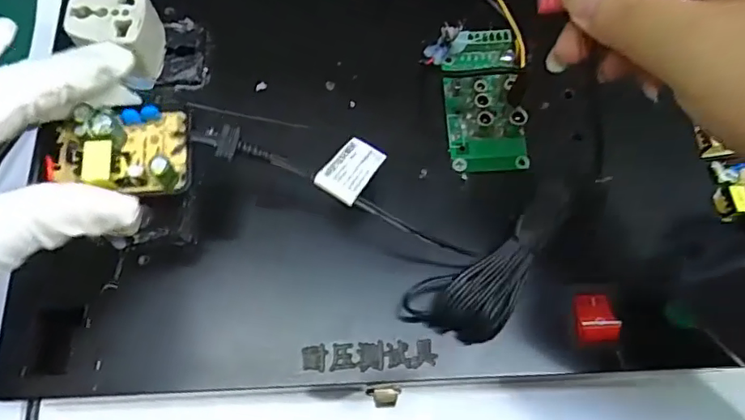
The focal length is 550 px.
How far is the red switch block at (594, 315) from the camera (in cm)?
25.3
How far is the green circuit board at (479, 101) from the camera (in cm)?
28.6
